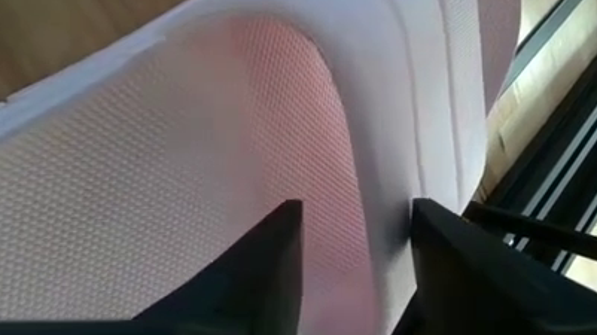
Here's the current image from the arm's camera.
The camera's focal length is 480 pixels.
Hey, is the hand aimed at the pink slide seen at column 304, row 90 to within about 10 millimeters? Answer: No
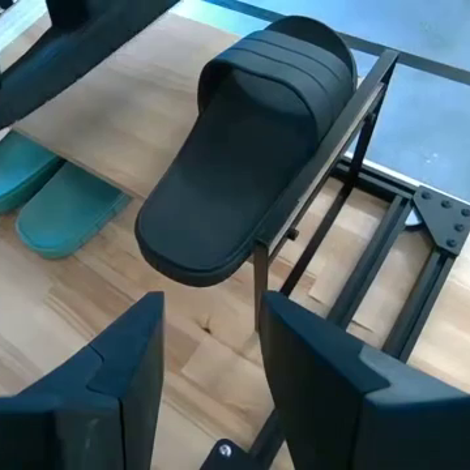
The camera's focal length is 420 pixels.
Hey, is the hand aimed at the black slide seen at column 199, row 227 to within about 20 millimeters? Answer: No
